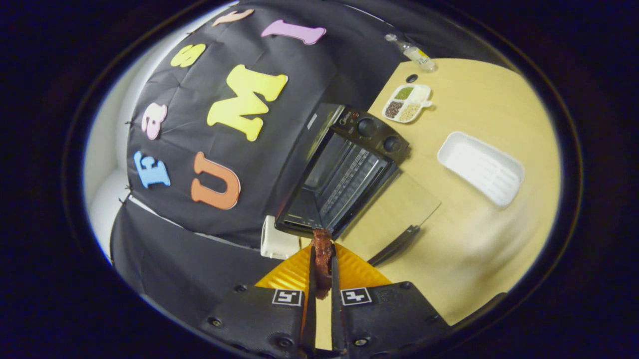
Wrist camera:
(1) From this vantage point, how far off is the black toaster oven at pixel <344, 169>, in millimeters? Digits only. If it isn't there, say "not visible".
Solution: 485
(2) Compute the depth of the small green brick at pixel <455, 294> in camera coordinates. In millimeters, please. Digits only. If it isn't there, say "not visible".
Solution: not visible
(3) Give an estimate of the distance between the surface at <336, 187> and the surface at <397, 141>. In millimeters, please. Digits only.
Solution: 249
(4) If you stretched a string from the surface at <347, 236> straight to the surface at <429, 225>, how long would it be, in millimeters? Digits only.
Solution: 250
